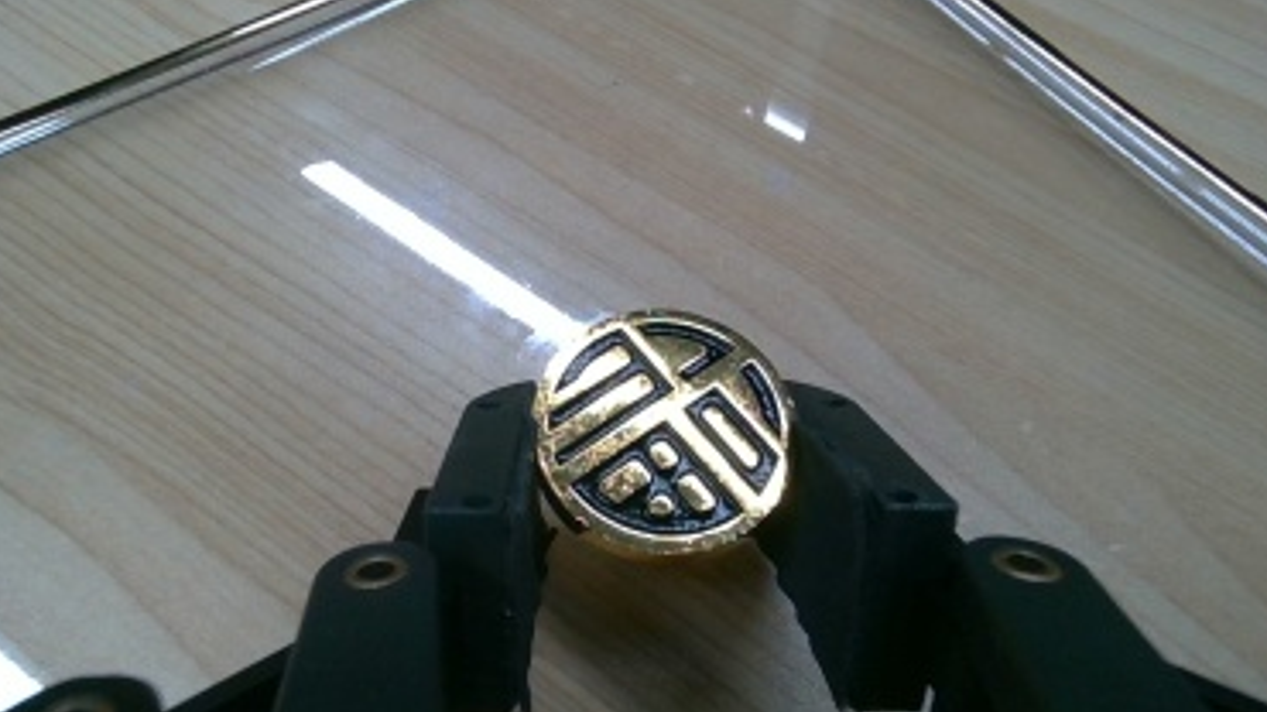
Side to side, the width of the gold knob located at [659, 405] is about 3 centimetres.
